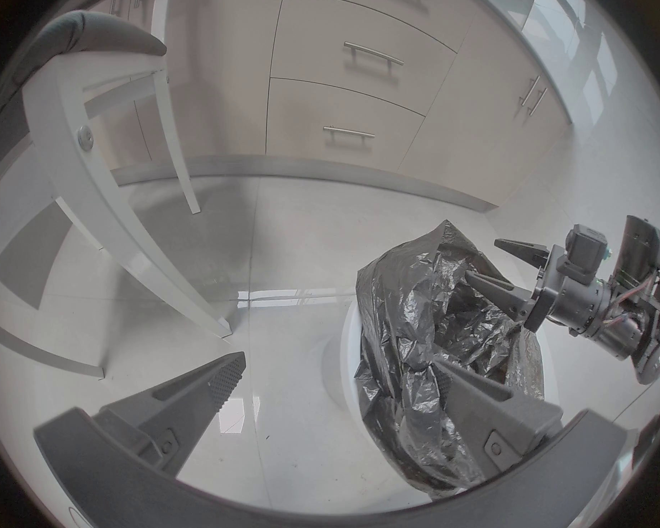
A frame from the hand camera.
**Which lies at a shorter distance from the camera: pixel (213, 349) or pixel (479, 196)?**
pixel (213, 349)

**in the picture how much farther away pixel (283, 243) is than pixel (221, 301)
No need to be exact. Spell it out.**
twelve centimetres

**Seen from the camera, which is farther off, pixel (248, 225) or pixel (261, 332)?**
pixel (248, 225)

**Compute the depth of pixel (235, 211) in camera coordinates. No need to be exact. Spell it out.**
fifty centimetres

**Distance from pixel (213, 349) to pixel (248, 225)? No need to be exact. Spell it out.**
thirty-three centimetres

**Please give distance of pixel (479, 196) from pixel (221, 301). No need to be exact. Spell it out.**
one hundred fifteen centimetres

